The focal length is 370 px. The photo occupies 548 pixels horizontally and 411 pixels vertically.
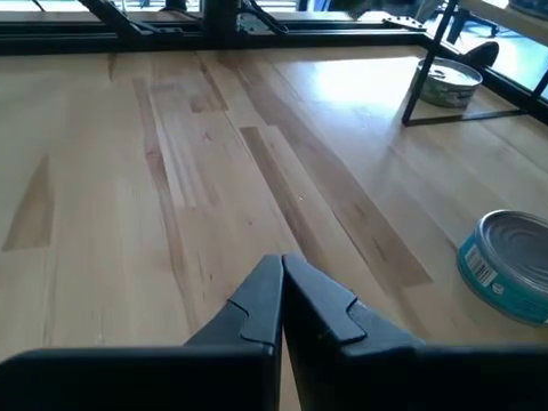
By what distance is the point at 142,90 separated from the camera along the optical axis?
442mm

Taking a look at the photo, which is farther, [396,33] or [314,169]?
[396,33]

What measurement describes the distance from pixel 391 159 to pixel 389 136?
0.05m

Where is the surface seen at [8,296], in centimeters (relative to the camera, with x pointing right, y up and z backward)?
(-17.1, -5.8, -22.6)

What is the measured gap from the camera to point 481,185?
38.9 cm

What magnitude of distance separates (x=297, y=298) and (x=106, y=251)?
0.22 m

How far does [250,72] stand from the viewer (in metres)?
0.52

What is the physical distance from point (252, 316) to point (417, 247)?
0.27 m

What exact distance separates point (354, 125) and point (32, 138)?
1.140 ft

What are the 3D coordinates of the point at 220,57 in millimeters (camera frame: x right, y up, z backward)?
(-79, 220, -546)

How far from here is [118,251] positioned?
10.40 inches

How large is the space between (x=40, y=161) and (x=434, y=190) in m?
0.37

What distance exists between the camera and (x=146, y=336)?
8.74 inches

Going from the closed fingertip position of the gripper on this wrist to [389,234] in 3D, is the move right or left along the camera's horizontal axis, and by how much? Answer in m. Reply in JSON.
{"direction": "right", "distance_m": 0.093}

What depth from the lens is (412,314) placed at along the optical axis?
0.26 m

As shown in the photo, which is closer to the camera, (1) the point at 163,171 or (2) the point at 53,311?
(2) the point at 53,311

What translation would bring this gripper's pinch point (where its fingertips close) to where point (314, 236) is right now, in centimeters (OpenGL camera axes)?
(2.9, -0.7, -19.4)

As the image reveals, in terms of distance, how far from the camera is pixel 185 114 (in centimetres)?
41.5

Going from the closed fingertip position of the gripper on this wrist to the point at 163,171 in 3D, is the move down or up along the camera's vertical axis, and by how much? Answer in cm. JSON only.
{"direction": "up", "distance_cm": 5.0}

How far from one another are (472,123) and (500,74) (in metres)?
0.15

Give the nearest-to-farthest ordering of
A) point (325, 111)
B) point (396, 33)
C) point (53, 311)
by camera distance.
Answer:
point (53, 311) < point (325, 111) < point (396, 33)

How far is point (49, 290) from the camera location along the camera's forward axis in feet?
0.76

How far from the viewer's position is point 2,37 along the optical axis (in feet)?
1.52

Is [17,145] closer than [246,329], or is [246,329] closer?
[246,329]

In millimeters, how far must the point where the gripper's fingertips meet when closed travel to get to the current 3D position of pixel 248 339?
51

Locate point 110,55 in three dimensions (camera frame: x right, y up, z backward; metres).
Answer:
(-0.231, 0.212, -0.506)

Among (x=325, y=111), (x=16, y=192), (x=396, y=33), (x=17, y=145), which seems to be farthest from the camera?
(x=396, y=33)
